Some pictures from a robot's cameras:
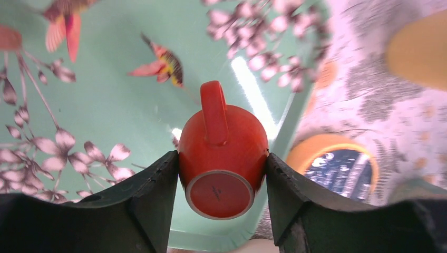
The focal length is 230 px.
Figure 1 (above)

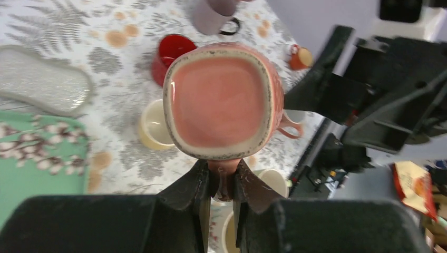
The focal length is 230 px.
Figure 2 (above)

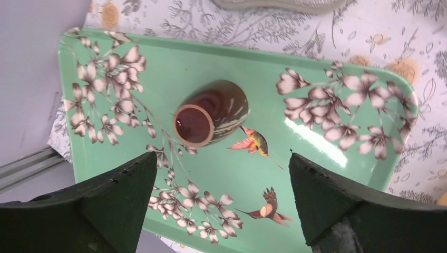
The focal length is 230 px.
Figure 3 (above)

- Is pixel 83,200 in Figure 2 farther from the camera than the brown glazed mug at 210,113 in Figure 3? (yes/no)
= No
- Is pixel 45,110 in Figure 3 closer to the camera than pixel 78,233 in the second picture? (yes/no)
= No
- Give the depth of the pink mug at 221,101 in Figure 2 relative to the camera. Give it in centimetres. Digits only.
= 8.8
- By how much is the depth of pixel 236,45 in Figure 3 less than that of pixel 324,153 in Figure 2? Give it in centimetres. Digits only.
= 40.9
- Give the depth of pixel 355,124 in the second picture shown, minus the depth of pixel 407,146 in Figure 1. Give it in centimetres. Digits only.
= -12.9
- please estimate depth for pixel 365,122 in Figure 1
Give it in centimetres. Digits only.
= 28.5
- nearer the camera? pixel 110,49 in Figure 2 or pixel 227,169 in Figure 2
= pixel 227,169 in Figure 2
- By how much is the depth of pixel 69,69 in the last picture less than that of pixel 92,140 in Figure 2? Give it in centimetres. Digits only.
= 6.8
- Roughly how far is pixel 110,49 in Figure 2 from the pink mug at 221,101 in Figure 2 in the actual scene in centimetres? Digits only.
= 46.2
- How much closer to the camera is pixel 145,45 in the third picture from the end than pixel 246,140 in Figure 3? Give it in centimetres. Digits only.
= 8.1
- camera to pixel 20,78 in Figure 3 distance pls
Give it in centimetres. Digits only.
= 30.3
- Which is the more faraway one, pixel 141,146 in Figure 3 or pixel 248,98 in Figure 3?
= pixel 141,146 in Figure 3
